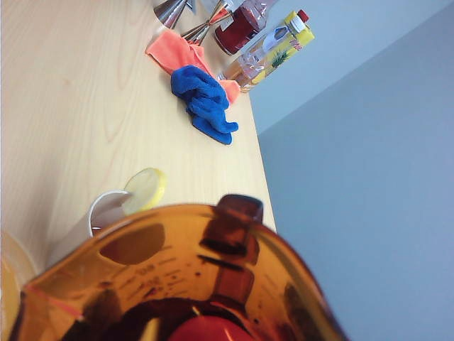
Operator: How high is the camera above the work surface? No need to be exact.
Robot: Approximately 0.31 m
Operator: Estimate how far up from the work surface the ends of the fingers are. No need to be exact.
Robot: Approximately 0.24 m
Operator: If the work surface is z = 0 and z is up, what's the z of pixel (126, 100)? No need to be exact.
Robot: Approximately 0.00 m
